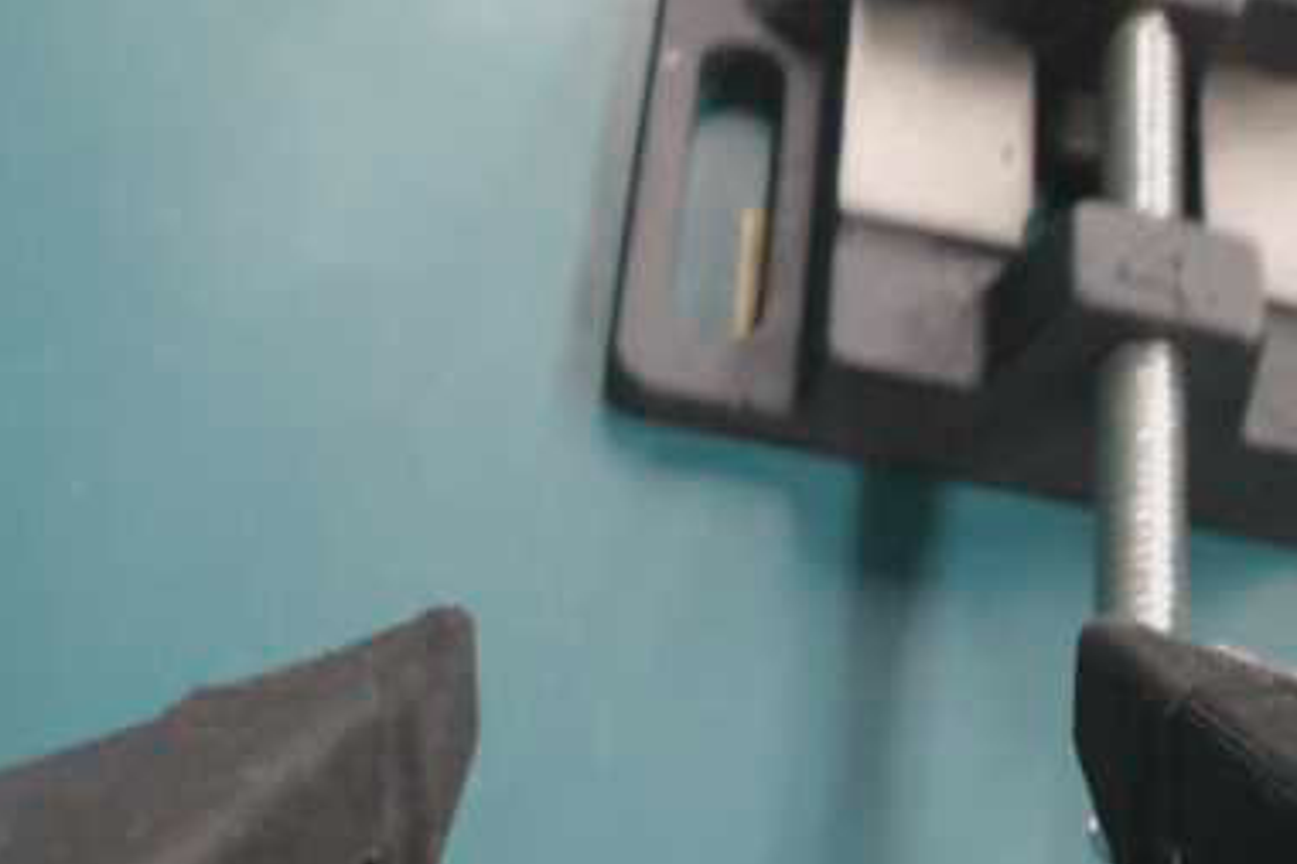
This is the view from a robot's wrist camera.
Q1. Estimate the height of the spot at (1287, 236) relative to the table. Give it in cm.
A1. 3.0 centimetres.

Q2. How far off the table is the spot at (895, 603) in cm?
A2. 0.0 centimetres.

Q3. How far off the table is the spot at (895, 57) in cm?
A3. 2.8 centimetres.

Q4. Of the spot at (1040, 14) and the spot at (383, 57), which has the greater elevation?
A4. The spot at (1040, 14).

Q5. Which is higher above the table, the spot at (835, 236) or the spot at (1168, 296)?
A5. The spot at (1168, 296).

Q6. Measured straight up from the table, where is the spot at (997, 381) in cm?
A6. 2.9 centimetres.

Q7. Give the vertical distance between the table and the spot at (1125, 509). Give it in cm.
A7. 4.2 centimetres.

